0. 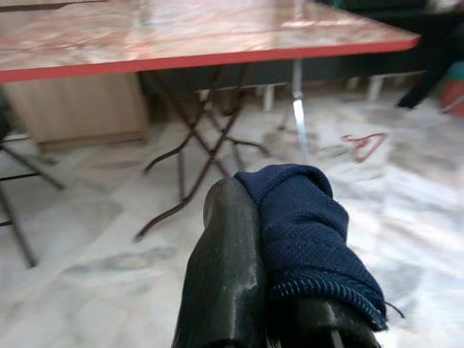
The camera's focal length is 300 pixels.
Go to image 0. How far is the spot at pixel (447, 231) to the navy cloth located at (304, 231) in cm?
That's roughly 130.2 centimetres.

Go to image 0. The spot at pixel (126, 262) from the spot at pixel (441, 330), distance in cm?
roughly 98.0 centimetres

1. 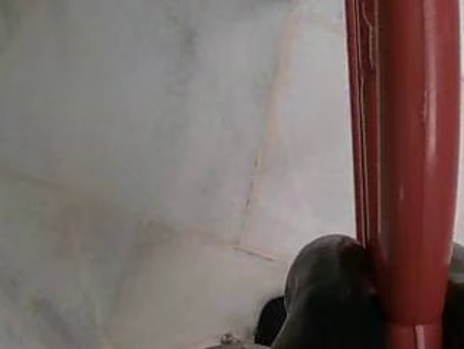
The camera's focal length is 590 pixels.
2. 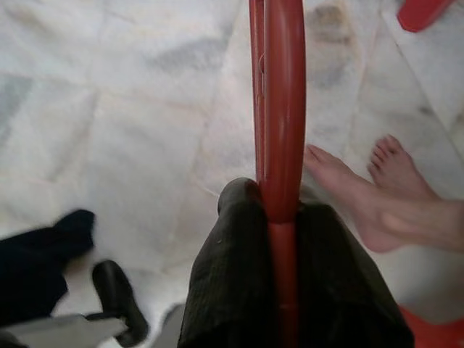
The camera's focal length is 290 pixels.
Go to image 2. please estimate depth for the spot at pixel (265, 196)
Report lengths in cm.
Somewhere near 7.2 centimetres.

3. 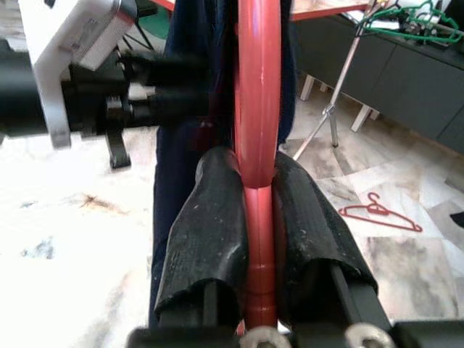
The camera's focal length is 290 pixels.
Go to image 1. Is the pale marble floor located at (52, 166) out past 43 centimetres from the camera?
yes

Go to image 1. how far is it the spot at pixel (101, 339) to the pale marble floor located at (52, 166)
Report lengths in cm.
I'd say 19.5 centimetres.

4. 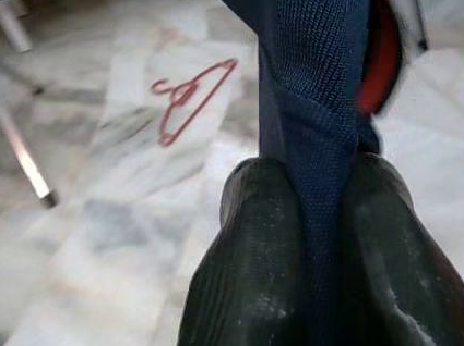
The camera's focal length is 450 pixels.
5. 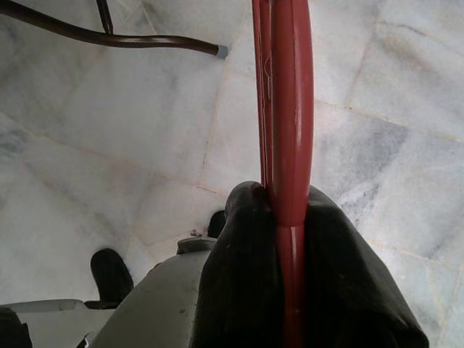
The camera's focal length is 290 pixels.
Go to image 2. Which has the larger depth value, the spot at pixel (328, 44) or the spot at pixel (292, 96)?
It's the spot at pixel (328, 44).

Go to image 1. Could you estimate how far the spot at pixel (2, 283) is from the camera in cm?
Maybe 66.0 centimetres.

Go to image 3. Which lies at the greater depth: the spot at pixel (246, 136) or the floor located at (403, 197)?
It's the floor located at (403, 197).

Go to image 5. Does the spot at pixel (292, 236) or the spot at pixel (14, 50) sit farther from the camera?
Looks like the spot at pixel (14, 50).

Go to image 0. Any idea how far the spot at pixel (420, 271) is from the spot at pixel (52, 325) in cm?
~115.3 centimetres

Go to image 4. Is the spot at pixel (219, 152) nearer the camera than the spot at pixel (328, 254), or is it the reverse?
Pretty sure it's the spot at pixel (328, 254).

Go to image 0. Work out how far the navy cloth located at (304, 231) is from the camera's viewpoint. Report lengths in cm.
Close to 6.8 centimetres.

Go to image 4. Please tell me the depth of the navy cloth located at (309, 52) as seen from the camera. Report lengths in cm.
It's 7.3 centimetres away.

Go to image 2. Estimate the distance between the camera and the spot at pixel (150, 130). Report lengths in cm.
Maybe 68.4 centimetres.

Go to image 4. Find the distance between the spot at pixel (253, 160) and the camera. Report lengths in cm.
The spot at pixel (253, 160) sits about 8.2 centimetres away.

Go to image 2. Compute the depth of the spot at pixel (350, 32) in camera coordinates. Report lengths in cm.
It's roughly 67.8 centimetres from the lens.

